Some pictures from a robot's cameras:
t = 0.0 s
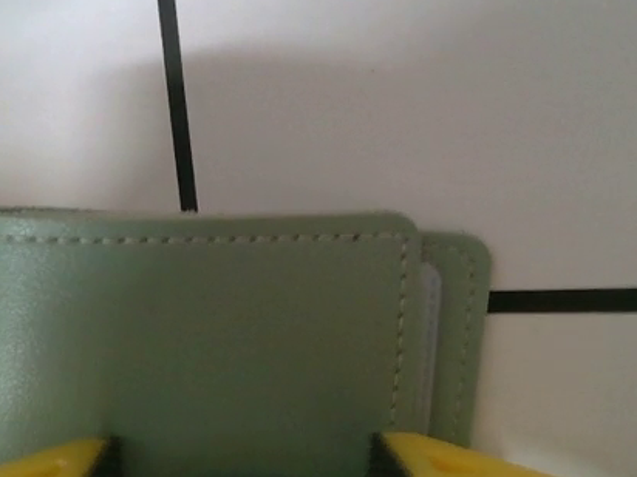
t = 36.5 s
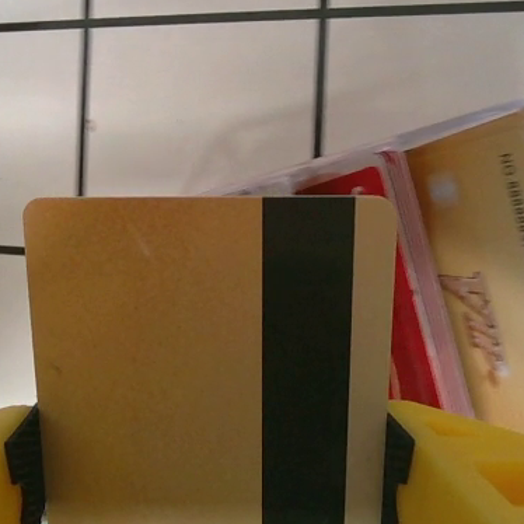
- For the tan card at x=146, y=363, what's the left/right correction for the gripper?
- Looks like 9 mm left.
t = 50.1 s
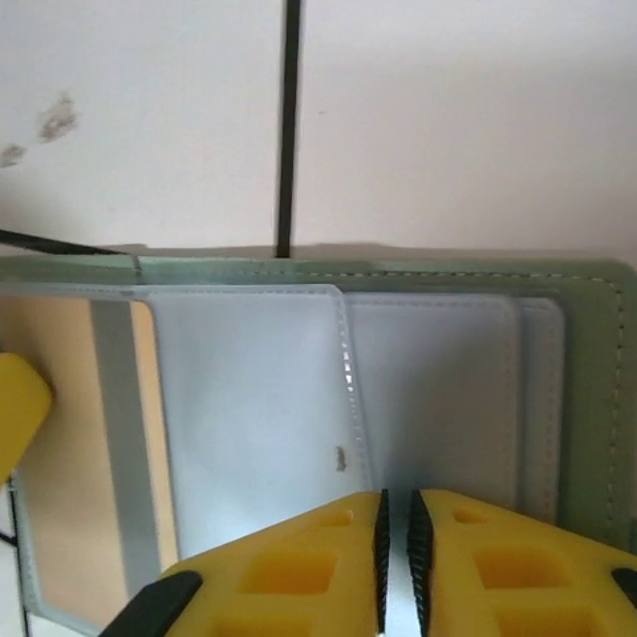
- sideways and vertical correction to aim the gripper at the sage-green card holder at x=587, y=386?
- Shift 28 mm right and 28 mm up.
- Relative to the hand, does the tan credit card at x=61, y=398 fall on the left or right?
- Left, judging by the image.
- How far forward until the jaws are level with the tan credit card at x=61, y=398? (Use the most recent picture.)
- 40 mm more.
